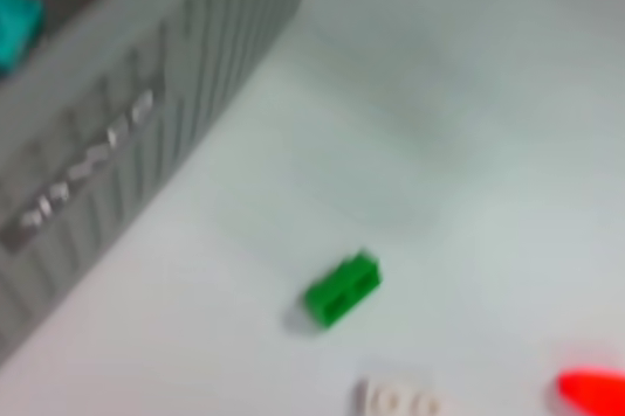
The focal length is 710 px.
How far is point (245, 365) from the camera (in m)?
0.265
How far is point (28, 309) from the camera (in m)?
0.211
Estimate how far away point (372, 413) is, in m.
0.263
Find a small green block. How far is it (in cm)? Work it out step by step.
Pixel: (336, 295)
Opposite edges: (311, 313), (376, 261)
Size in pixels = √((376 - 311)² + (313 - 261)²) = 83 px
Real size ≈ 3.2 cm
Depth = focal length × real size / size in pixels = 710 × 3.2 / 83 = 27.4 cm
